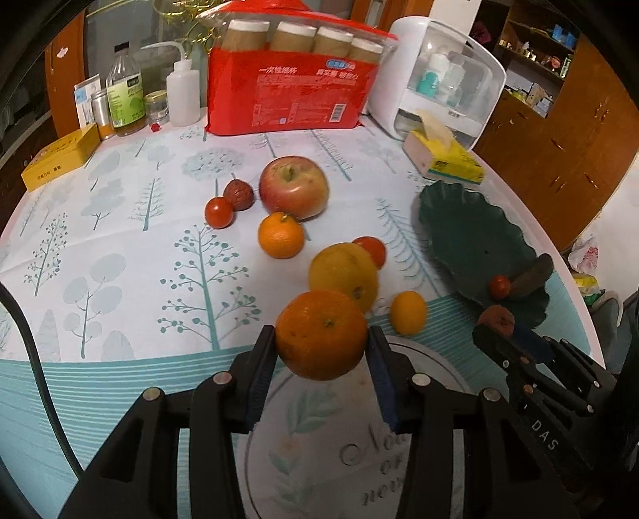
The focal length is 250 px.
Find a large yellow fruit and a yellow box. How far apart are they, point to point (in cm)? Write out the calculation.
Large yellow fruit: pixel (342, 267), depth ≈ 16.3 cm
Yellow box: pixel (431, 157), depth ≈ 33.3 cm
Difference in the image plane ≈ 24.4 cm
Depth difference = 33.3 − 16.3 = 17.0 cm
Distance = √(difference in the image plane² + depth difference²) = √(24.4² + 17.0²) = 29.7 cm
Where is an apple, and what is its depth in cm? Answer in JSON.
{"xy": [294, 186], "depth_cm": 20.2}
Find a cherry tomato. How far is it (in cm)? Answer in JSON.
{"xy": [218, 211], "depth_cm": 20.7}
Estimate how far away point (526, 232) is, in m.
0.366
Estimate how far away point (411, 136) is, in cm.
37.5
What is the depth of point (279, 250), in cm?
20.0
